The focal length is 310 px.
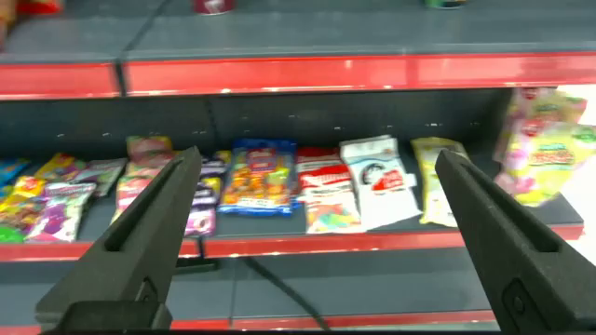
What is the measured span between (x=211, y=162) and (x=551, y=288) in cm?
76.9

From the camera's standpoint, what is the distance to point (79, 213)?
677 millimetres

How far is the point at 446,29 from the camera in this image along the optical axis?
1.337ft

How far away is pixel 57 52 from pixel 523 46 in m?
0.58

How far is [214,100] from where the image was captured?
0.74 meters

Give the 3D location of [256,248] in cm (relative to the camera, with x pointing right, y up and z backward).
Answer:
(-8.6, -16.1, -66.1)

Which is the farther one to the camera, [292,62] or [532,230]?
[292,62]

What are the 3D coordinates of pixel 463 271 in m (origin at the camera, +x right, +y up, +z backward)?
(0.552, -0.319, -1.005)

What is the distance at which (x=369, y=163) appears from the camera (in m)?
0.73

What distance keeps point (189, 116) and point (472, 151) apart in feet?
2.49

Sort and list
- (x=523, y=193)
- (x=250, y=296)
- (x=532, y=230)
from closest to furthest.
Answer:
(x=532, y=230), (x=523, y=193), (x=250, y=296)

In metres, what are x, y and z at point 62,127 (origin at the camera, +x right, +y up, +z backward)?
(-0.603, 0.124, -0.784)

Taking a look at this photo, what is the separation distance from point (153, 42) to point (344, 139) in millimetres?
554

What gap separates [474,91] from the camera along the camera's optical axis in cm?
75.1

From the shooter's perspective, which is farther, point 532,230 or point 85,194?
point 85,194

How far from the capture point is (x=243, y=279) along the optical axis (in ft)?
3.23

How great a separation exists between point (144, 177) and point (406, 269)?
2.741 feet

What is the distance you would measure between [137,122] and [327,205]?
527 mm

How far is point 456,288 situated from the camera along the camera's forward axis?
97.1cm

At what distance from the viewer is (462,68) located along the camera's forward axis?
0.37 meters

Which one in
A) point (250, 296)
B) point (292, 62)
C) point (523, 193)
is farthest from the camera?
point (250, 296)

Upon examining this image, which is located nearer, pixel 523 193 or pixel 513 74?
pixel 513 74

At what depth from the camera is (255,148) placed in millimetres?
789
